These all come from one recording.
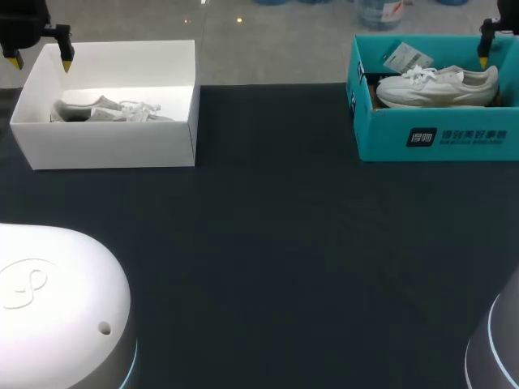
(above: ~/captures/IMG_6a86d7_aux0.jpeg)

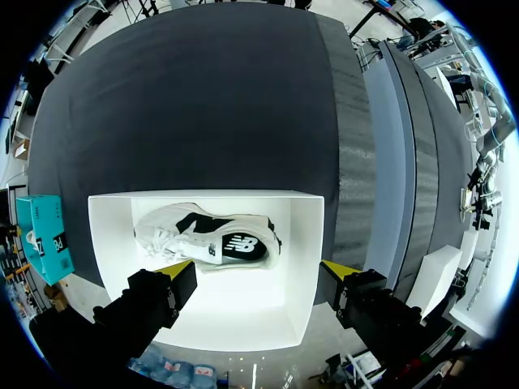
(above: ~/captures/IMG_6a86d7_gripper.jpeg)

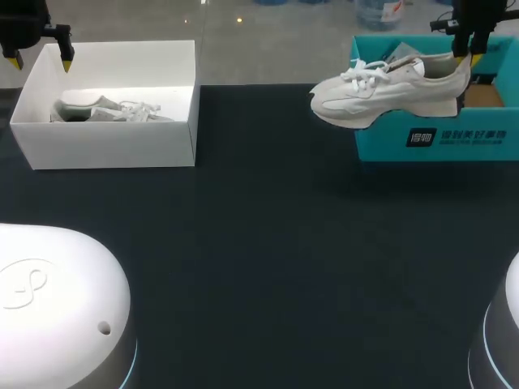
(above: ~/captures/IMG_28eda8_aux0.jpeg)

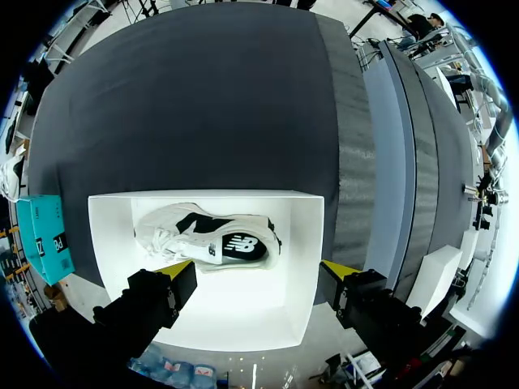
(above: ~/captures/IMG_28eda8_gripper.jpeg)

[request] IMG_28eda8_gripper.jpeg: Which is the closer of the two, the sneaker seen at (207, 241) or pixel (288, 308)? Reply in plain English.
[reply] The sneaker seen at (207, 241), by the look of it.
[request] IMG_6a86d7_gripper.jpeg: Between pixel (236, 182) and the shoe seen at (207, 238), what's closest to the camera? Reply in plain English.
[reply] Going with the shoe seen at (207, 238).
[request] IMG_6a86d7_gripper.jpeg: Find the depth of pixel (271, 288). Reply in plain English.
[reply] 0.372 metres, roughly.
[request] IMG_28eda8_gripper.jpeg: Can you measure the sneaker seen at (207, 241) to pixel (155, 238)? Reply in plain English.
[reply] My estimate is 0.100 metres.
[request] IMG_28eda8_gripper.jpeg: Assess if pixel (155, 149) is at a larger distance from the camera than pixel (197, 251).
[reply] yes
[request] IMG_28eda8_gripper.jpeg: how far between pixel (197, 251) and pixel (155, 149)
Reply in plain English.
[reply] The distance is about 0.239 metres.
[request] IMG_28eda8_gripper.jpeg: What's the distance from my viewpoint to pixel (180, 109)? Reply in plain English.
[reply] The depth is 0.314 metres.
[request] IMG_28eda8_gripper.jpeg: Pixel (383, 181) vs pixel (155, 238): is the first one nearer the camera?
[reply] no
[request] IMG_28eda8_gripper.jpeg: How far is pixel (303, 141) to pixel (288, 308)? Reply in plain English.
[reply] That's roughly 0.393 metres.
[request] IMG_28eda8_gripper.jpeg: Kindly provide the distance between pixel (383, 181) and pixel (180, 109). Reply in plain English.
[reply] roughly 0.554 metres
